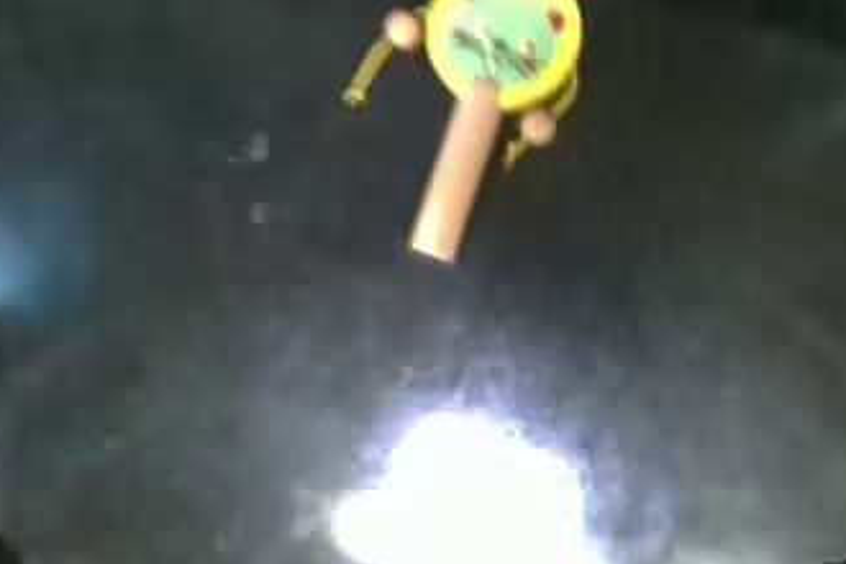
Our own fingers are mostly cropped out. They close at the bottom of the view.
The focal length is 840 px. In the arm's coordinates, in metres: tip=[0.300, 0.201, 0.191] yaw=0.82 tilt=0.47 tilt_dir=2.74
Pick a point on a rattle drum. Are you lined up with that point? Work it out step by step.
Rattle drum: at (485, 78)
Where the gripper would land: (527, 365)
Gap right in the image: about -0.015 m
Gap up in the image: about 0.090 m
Image right, in the arm's axes = (cos(yaw), sin(yaw)) = (cos(0.82), sin(0.82)) = (0.682, 0.731)
Image up, in the arm's axes = (-sin(yaw), cos(yaw)) = (-0.731, 0.682)
Move = gap right * image right + gap up * image up = -0.015 * (0.682, 0.731) + 0.090 * (-0.731, 0.682) = (-0.076, 0.050) m
Goal = tip + move = (0.300, 0.201) + (-0.076, 0.050) = (0.224, 0.251) m
Distance to move = sqrt((-0.076)^2 + 0.050^2) = 0.091 m
Lined up (within 0.02 m)? 0.091 >= 0.02, so no
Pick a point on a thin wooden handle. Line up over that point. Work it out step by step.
Thin wooden handle: at (452, 188)
Where the gripper would land: (527, 365)
Gap right in the image: about -0.024 m
Gap up in the image: about 0.057 m
Image right, in the arm's axes = (cos(yaw), sin(yaw)) = (cos(0.82), sin(0.82)) = (0.682, 0.731)
Image up, in the arm's axes = (-sin(yaw), cos(yaw)) = (-0.731, 0.682)
Move = gap right * image right + gap up * image up = -0.024 * (0.682, 0.731) + 0.057 * (-0.731, 0.682) = (-0.058, 0.021) m
Goal = tip + move = (0.300, 0.201) + (-0.058, 0.021) = (0.242, 0.222) m
Distance to move = sqrt((-0.058)^2 + 0.021^2) = 0.062 m
Lined up already (within 0.02 m)? 0.062 >= 0.02, so no
